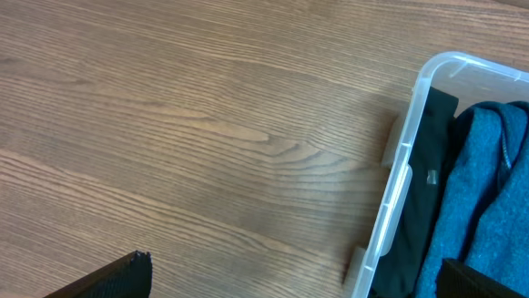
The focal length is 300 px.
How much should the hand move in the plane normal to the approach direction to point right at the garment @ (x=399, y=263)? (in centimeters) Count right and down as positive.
[9.2, 11.5]
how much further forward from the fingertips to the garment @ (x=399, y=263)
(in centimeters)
12.0
